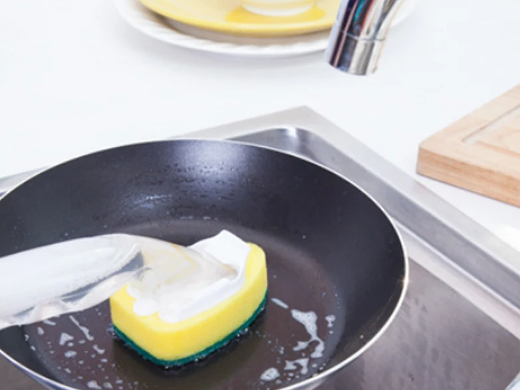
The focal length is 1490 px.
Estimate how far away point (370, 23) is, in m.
0.693
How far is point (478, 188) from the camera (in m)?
0.911
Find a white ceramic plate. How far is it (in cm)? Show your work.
Pixel: (226, 39)
Edge pixels: (120, 15), (403, 19)
Size in pixels = √((403 - 120)² + (19 - 15)²) = 283 px
Physical size ≈ 20.4 cm
Depth = focal length × physical size / size in pixels = 1490 × 20.4 / 283 = 107.4 cm
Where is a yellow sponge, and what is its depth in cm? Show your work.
Pixel: (196, 326)
Edge pixels: (127, 344), (266, 294)
Size in pixels = √((266 - 127)² + (344 - 294)²) = 148 px
Physical size ≈ 8.1 cm
Depth = focal length × physical size / size in pixels = 1490 × 8.1 / 148 = 81.5 cm
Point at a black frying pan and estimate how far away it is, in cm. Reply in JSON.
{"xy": [187, 210], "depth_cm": 92.3}
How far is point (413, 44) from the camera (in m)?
1.106
